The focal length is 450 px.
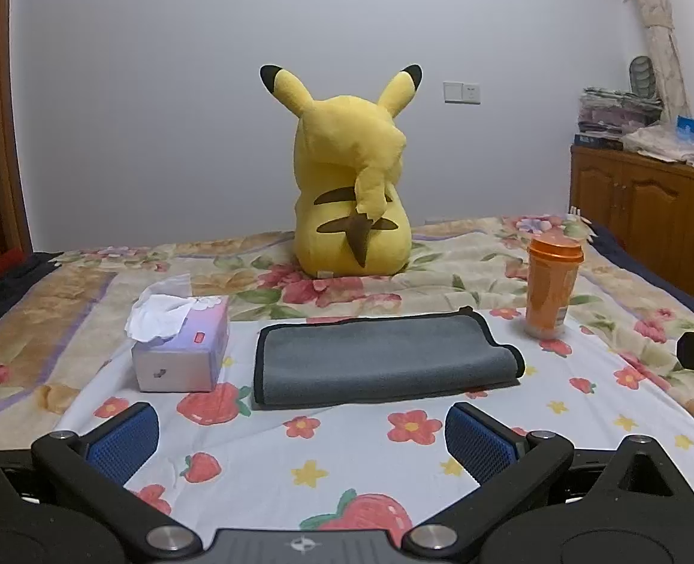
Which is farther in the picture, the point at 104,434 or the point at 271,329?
the point at 271,329

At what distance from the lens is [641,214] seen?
1479 mm

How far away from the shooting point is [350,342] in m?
0.557

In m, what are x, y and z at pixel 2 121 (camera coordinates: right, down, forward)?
(-1.412, -0.701, 1.363)

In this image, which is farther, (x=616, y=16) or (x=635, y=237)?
(x=616, y=16)

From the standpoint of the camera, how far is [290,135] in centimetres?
172.3

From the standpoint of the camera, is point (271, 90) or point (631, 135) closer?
point (271, 90)

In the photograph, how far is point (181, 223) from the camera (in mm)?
1768

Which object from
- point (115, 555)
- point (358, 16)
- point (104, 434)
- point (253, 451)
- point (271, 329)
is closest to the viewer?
point (115, 555)

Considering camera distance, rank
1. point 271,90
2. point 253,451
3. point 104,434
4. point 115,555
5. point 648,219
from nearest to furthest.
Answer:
point 115,555, point 104,434, point 253,451, point 271,90, point 648,219

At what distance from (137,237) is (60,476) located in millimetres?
1897

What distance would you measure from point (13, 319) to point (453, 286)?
0.776 meters

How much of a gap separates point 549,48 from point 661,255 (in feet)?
3.467

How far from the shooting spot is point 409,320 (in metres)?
0.616

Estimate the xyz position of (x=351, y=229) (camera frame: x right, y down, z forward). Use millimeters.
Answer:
(9, -93, 798)

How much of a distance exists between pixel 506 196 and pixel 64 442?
2.079m

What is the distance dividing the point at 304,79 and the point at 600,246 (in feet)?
4.116

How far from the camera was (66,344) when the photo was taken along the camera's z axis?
1.833 feet

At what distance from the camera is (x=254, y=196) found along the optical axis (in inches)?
70.13

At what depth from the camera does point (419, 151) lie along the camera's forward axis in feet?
5.992

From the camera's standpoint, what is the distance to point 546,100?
1811 millimetres

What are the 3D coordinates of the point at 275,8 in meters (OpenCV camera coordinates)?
(-0.259, -1.104, 1.537)

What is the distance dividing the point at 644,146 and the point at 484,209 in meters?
0.802
